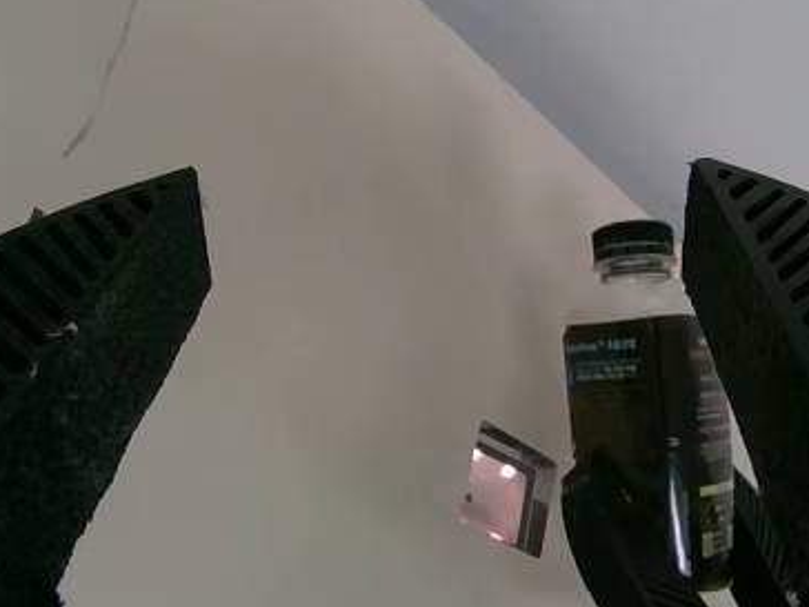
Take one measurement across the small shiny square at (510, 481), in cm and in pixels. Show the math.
True size ~ 5.2 cm
Edges: (499, 540), (519, 440)
Size in pixels = sqrt((519 - 499)**2 + (540 - 440)**2) = 102 px
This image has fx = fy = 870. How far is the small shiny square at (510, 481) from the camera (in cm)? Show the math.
Depth = focal length * true size / size in pixels = 870 * 5.2 / 102 = 44.4 cm
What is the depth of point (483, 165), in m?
0.514
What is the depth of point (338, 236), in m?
0.420
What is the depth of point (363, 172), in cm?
44.3
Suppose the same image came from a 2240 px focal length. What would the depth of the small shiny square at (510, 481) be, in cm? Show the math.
Depth = focal length * true size / size in pixels = 2240 * 5.2 / 102 = 114.2 cm
